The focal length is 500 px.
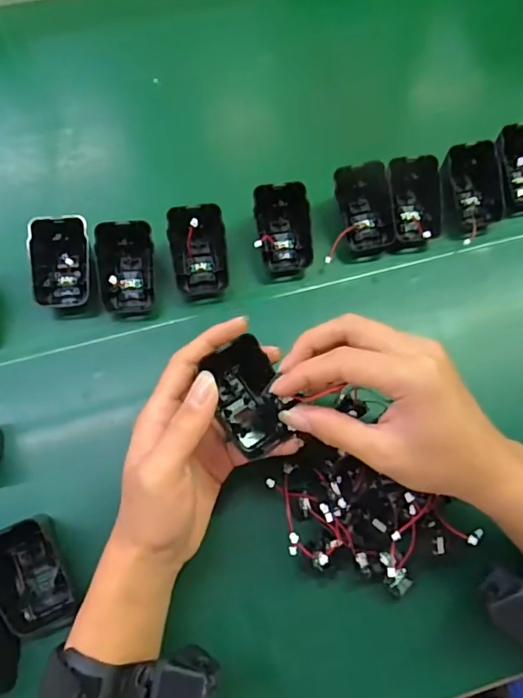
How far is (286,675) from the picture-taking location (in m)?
0.327

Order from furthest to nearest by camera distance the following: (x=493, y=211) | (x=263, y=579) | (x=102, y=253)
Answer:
(x=493, y=211) → (x=102, y=253) → (x=263, y=579)

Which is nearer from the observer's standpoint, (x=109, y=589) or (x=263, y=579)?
(x=109, y=589)

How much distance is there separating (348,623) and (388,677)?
46 mm

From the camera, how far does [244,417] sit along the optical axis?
0.323 metres

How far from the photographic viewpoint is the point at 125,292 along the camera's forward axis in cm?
40.3

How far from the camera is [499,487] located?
0.868 feet

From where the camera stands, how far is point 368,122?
803 millimetres

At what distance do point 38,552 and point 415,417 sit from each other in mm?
257

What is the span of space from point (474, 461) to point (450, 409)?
0.030 meters

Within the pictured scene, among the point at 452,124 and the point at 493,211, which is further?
the point at 452,124

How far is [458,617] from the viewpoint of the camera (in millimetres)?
326

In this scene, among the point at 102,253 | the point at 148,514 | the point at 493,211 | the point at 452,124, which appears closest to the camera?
the point at 148,514

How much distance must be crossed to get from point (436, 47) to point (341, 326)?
0.623 m

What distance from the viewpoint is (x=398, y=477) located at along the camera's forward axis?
273 mm

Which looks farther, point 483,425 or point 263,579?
point 263,579

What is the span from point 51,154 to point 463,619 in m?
0.496

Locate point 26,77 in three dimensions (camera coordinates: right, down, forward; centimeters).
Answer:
(-28.2, -32.6, 60.3)

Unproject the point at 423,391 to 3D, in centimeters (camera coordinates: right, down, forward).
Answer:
(8.2, 2.1, 25.4)

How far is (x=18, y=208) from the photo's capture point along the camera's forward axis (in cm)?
43.5

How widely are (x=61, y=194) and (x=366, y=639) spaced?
427 mm

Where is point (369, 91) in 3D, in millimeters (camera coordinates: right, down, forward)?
(167, -398, 775)

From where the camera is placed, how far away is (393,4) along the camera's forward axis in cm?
69.3
